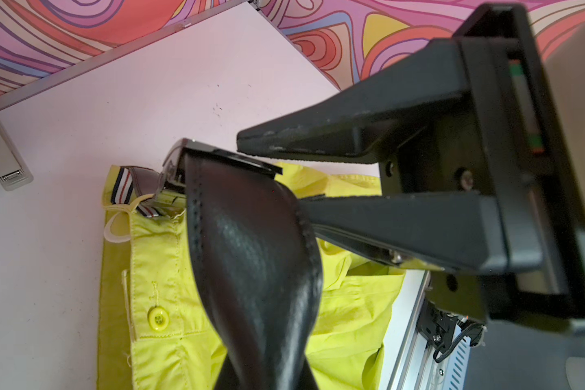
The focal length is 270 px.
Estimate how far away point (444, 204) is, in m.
0.080
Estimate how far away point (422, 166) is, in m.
0.114
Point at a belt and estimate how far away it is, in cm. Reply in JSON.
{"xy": [250, 279], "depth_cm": 7.3}
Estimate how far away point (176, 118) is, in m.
0.510
